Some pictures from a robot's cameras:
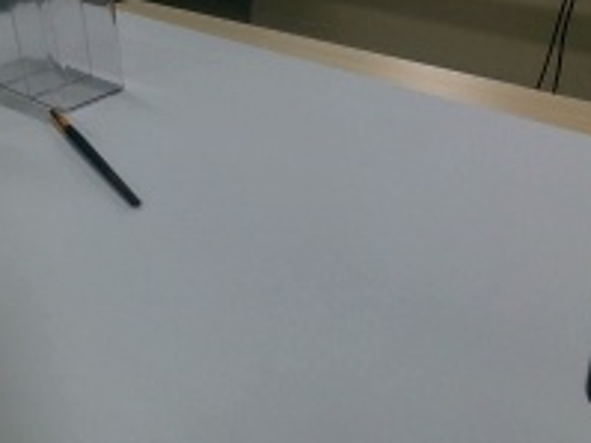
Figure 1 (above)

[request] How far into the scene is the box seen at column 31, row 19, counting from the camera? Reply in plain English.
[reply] I'd say 41.2 cm.
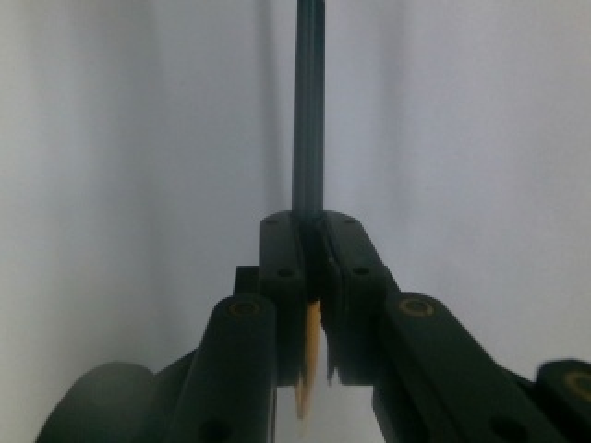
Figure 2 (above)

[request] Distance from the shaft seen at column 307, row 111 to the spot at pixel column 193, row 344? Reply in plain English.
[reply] roughly 10.3 cm
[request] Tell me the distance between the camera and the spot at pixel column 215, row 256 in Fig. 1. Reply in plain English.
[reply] About 30.2 cm from the camera.
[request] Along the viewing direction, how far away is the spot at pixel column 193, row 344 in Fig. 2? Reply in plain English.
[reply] Roughly 15.3 cm.
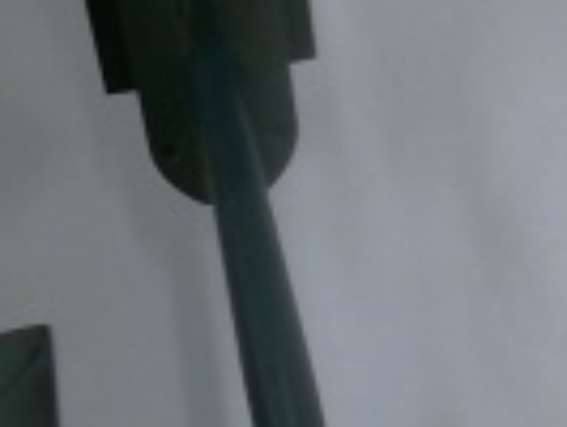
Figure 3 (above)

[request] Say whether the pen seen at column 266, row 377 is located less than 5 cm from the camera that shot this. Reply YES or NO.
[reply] NO.
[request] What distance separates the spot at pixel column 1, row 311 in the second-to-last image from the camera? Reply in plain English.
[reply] The depth is 15.1 cm.
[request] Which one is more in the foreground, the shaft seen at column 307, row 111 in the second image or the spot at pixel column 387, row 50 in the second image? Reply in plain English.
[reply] That would be the shaft seen at column 307, row 111 in the second image.
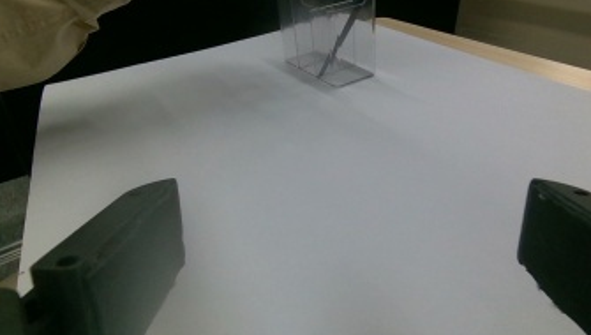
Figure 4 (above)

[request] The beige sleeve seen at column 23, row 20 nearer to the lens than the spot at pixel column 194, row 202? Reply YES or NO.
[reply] NO.
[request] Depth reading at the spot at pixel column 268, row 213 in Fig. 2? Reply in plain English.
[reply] Estimated at 15.0 cm.
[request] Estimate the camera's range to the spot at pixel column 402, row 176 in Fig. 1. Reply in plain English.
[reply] The camera is 36.8 cm from the spot at pixel column 402, row 176 in Fig. 1.
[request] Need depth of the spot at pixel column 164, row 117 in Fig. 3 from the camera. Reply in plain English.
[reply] 14.2 cm from the camera.
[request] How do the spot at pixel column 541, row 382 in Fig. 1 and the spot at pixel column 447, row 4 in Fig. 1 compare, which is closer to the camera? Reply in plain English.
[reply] The spot at pixel column 541, row 382 in Fig. 1, by the look of it.
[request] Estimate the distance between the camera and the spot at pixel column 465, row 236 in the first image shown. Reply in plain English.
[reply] Around 32.0 cm.
